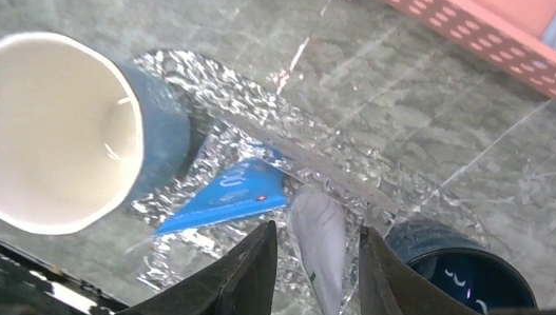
How far is the dark blue mug at (462,268) from me, looking through this camera?
Answer: Depth: 28.1 cm.
What's the distance from my viewpoint to the spot at pixel (122,197)?
Answer: I'd estimate 20.1 cm.
At what distance from the camera does the spot at pixel (463,112) appear?
Answer: The spot at pixel (463,112) sits about 29.9 cm away.
What's the distance to the toothpaste at (227,197) from the camera position?
Answer: 17.0 cm or so.
Tell me the distance from the viewpoint to the spot at pixel (56,279).
Answer: 32.8 cm.
How far away from the viewer does the spot at pixel (135,170) sit?
Answer: It's roughly 19.9 cm from the lens.
